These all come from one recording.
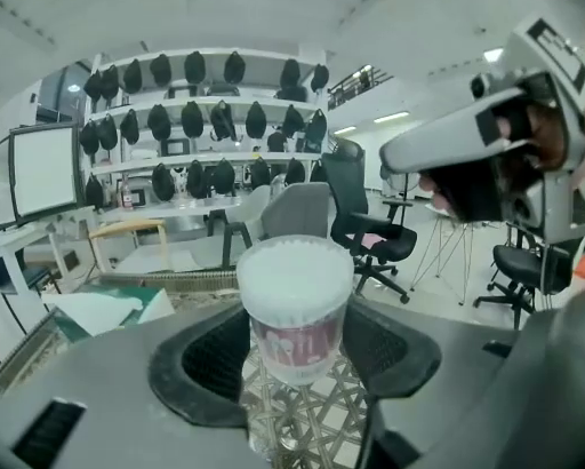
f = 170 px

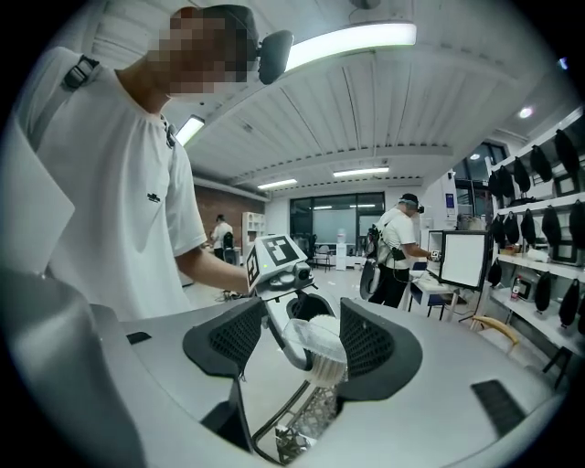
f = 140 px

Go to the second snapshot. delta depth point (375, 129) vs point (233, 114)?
Estimated 27 centimetres.

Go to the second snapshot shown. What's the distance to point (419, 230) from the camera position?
Approximately 317 centimetres.

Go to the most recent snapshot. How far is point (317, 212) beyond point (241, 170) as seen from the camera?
Something like 150 centimetres.

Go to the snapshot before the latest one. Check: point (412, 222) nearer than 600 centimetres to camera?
Yes

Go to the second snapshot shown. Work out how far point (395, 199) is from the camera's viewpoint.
Maybe 374 centimetres.

